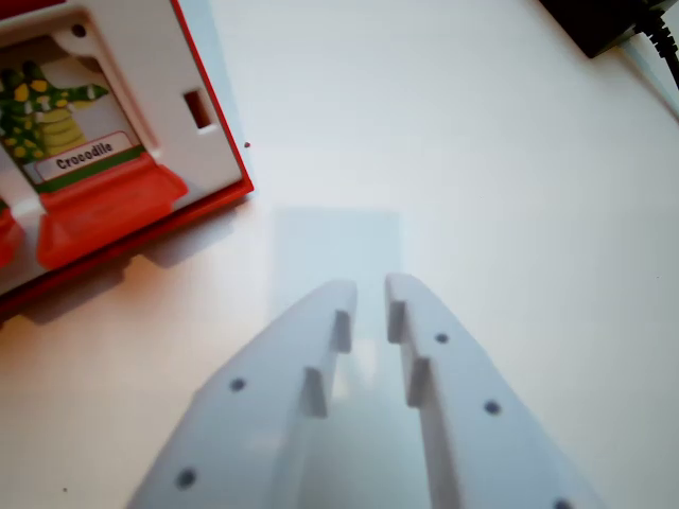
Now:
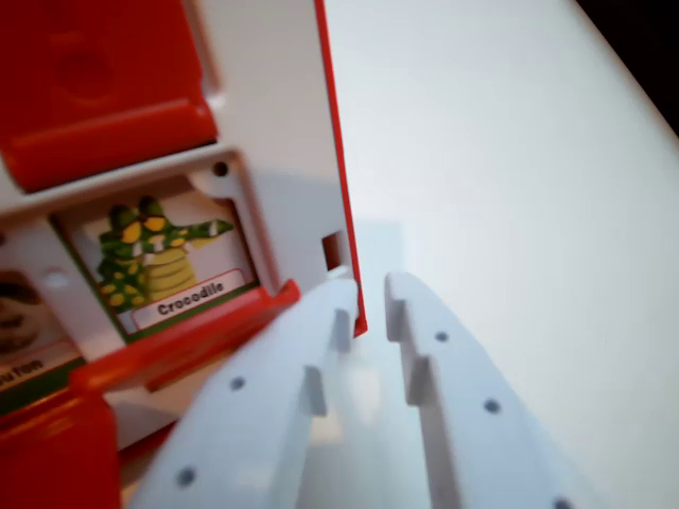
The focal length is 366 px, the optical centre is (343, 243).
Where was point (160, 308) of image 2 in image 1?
[59, 162]
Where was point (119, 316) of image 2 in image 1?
[25, 167]
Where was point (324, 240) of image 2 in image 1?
[185, 96]
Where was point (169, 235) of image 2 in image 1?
[53, 97]
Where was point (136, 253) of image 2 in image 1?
[28, 111]
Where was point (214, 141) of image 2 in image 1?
[63, 1]
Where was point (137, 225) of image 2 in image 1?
[24, 86]
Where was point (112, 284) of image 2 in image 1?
[14, 138]
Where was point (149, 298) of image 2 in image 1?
[47, 152]
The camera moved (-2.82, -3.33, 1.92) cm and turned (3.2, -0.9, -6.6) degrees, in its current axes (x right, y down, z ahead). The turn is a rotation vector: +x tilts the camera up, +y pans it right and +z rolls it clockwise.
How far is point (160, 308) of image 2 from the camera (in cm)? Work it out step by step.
Match in image 1: (59, 162)
Lens distortion: small
With the camera's turn undone = (59, 162) rotated by (-3.2, 0.9, 6.6) degrees = (81, 153)
Shift in y = 153 - 308 = -155 px
Pixels from centre = 153 - 243 = -90 px
Depth = (focal length · move down - pixels from centre · move ahead) / shift = (366 · (-3.33) - (-90) · 1.92) / (-155) = (-1218.78 - (-172.8)) / (-155) = -1045.98 / (-155) = 6.7 cm
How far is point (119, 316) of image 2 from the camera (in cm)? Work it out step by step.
Match in image 1: (25, 167)
Lens distortion: small
With the camera's turn undone = (25, 167) rotated by (-3.2, 0.9, 6.6) degrees = (48, 154)
Shift in y = 154 - 316 = -162 px
Pixels from centre = 154 - 243 = -89 px
Depth = (focal length · move down - pixels from centre · move ahead) / shift = (366 · (-3.33) - (-89) · 1.92) / (-162) = (-1218.78 - (-170.88)) / (-162) = -1047.9 / (-162) = 6.5 cm
